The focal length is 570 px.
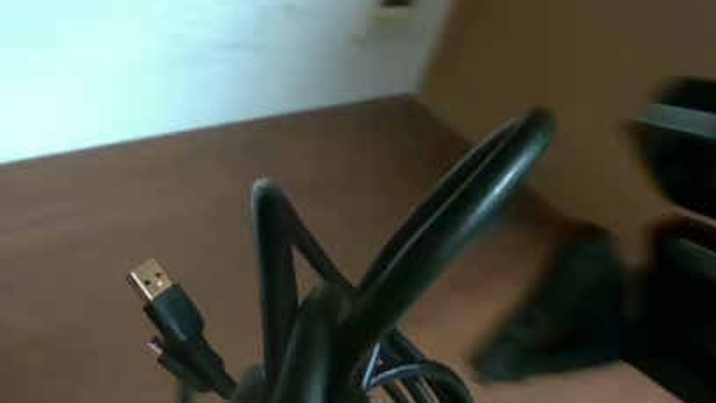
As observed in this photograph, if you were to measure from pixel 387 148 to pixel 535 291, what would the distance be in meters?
0.746

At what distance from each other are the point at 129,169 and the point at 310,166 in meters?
0.265

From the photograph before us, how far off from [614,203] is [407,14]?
0.463 metres

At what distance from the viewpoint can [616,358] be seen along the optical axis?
0.257 meters

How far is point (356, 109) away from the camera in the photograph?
1.047 metres

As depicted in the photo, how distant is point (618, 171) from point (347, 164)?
1.407ft

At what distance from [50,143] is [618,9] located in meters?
0.828

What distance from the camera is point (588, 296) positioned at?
9.64 inches

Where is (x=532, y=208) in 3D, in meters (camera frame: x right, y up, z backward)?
(0.290, -0.012, -0.985)

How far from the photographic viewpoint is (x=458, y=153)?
1.045 metres

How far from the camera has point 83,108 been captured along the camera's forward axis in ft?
2.235

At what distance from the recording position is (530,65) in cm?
99.7

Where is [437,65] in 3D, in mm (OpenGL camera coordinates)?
(152, 264, -1128)

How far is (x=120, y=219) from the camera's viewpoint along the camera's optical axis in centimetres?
65.1

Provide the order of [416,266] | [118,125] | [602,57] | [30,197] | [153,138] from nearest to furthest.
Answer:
[416,266], [30,197], [118,125], [153,138], [602,57]

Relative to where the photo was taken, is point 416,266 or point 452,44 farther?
point 452,44

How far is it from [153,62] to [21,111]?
0.168 m

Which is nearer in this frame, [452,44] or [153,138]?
[153,138]

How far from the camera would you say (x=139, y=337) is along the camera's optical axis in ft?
1.788

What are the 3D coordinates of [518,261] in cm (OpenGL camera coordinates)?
(23.2, -8.7, -85.7)

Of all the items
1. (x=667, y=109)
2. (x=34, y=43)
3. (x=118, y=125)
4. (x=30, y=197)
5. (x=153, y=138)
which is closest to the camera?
(x=667, y=109)

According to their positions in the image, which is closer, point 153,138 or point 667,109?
point 667,109

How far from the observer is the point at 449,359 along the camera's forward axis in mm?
664
